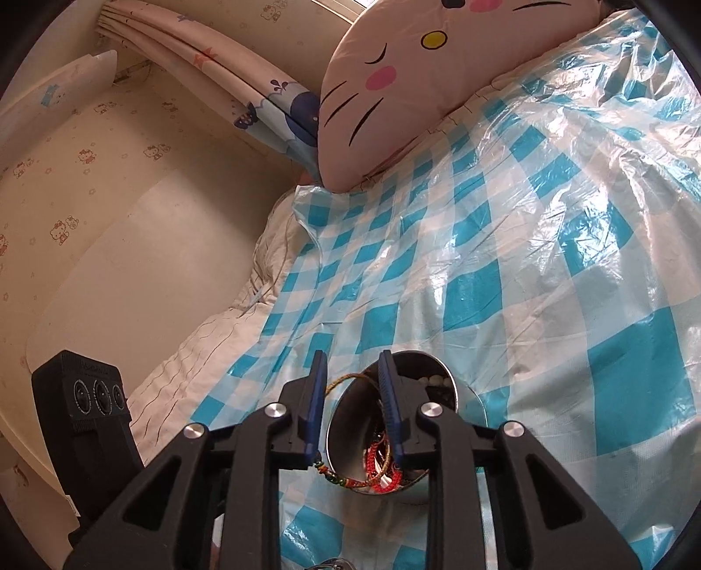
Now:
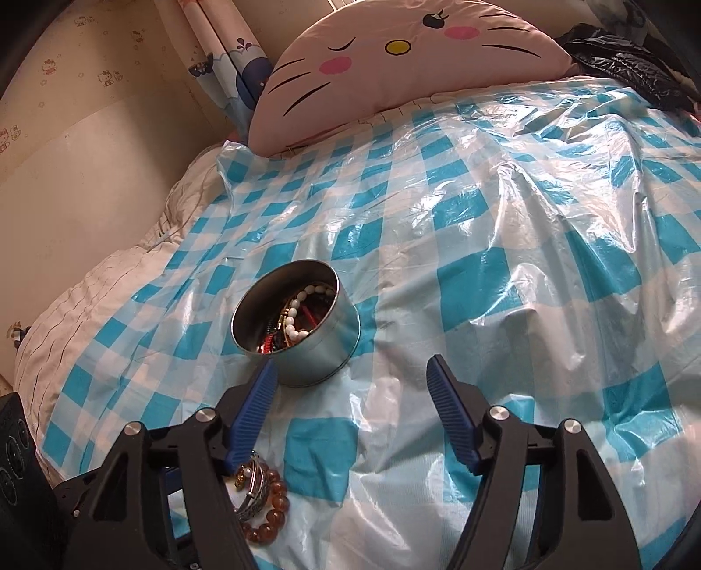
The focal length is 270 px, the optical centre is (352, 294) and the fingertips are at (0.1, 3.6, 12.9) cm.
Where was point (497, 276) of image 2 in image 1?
[667, 360]
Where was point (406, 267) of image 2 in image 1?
[542, 339]
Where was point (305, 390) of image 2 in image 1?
[420, 511]
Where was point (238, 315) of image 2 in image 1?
[332, 427]
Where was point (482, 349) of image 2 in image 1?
[641, 487]
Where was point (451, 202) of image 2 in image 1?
[579, 224]
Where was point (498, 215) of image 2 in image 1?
[650, 245]
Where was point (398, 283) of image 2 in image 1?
[534, 366]
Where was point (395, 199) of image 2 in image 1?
[506, 227]
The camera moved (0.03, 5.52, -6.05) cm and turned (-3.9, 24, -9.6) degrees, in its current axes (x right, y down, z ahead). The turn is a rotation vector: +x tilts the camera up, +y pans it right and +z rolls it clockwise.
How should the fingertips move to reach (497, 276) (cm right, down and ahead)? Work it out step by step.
Match in image 1: (667, 360)
Lens distortion: too large to triangulate
Depth ≈ 16.1 cm
Right of the camera ≈ 9.7 cm
Down from the camera ≈ -1.2 cm
From the fingertips = (right, down, depth) − fingertips = (9.7, -1.2, 16.1) − (0.1, 3.6, 12.9) = (9.6, -4.8, 3.2) cm
Between the fingers? no
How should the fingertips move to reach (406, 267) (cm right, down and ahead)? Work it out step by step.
Match in image 1: (542, 339)
Lens distortion: too large to triangulate
Depth ≈ 22.6 cm
Right of the camera = (x − centre x) × depth / focal length = (406 − 352) × 22.6 / 270 = 4.5 cm
Down from the camera = (y − centre y) × depth / focal length = (267 − 294) × 22.6 / 270 = -2.3 cm
From the fingertips = (right, down, depth) − fingertips = (4.5, -2.3, 22.6) − (0.1, 3.6, 12.9) = (4.4, -5.9, 9.7) cm
Between the fingers? no
